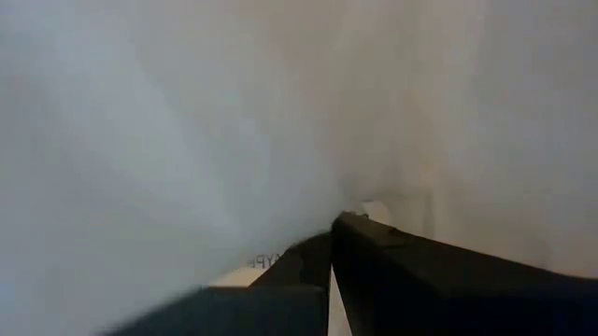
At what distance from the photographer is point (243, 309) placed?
3.5 cm

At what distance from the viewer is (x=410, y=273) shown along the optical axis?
5.3cm

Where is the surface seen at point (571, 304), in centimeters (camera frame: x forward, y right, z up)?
(3.5, 3.2, -1.6)

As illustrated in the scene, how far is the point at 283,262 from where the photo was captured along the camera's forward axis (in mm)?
67

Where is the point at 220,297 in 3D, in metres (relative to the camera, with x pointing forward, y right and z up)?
(0.035, -0.009, -0.015)

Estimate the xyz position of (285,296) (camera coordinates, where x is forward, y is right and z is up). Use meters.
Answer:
(0.035, -0.002, -0.015)

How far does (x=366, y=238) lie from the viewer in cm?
7.7

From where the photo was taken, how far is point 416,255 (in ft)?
0.204

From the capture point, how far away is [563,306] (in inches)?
1.39

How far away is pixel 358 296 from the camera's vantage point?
0.244 ft

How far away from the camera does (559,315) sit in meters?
0.036

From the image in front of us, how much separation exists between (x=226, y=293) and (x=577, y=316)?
41mm

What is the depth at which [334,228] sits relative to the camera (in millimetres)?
93
